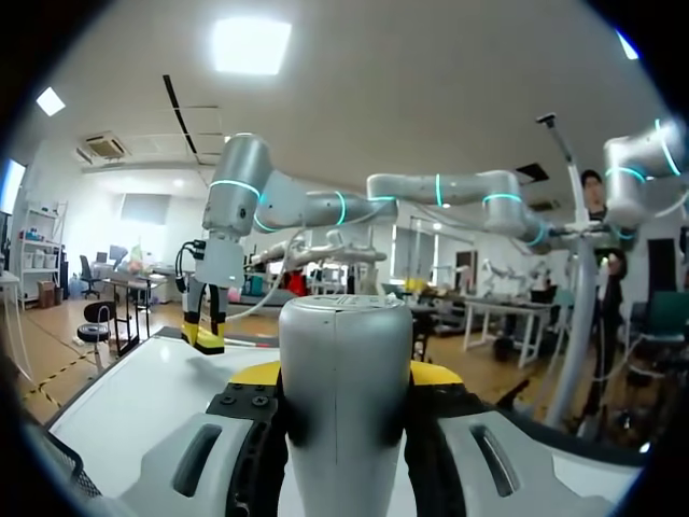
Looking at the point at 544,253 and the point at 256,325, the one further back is the point at 256,325.
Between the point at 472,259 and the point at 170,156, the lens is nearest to the point at 170,156.
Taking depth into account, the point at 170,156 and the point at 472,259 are 6.5 m apart.
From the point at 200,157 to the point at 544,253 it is 4.2 m.
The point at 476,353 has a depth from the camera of 2.7 m.
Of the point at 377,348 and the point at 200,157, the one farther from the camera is the point at 200,157.
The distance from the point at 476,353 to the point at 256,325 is 3.3 m.
